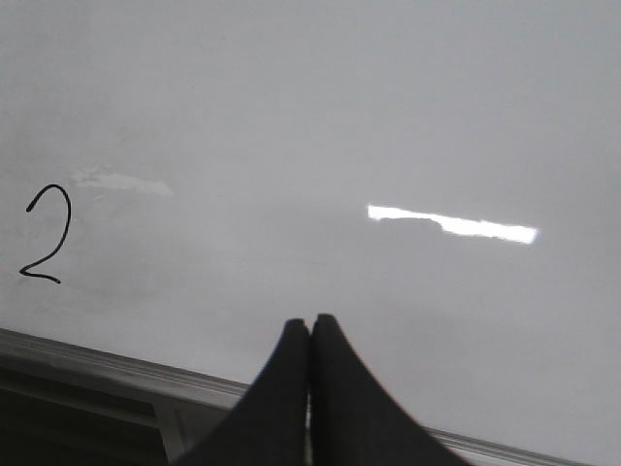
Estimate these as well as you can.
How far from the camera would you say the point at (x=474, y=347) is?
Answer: 29.5 cm
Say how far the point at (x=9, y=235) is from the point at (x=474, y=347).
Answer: 34.3 cm
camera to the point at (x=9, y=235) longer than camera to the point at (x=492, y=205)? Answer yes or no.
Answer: Yes
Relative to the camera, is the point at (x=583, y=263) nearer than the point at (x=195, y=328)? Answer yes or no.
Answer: Yes
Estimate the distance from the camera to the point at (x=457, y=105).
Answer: 29.2 cm
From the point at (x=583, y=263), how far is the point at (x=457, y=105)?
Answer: 11.9 cm
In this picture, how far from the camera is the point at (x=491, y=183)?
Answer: 28.9 cm
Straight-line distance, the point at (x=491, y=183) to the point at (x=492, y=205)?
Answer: 1.3 cm
